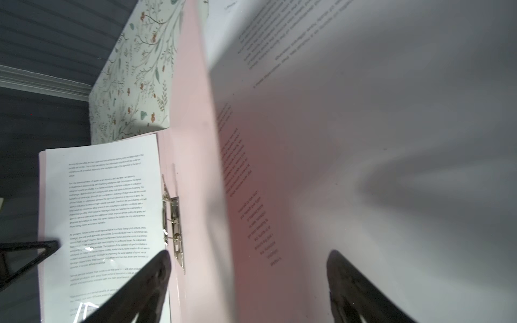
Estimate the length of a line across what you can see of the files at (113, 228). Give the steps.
Actual size ≈ 21.2 cm
Edges: (38, 233), (162, 225)
Size in pixels = √((162 - 38)² + (233 - 225)²) = 124 px
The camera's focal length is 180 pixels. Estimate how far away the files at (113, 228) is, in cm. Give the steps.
Distance from the camera = focal length × actual size / size in pixels = 180 × 21.2 / 124 = 30.8 cm
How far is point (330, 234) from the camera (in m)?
0.139
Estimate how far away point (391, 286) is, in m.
0.116
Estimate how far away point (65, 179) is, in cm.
32.5
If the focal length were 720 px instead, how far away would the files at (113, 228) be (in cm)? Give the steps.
Distance from the camera = focal length × actual size / size in pixels = 720 × 21.2 / 124 = 123.1 cm
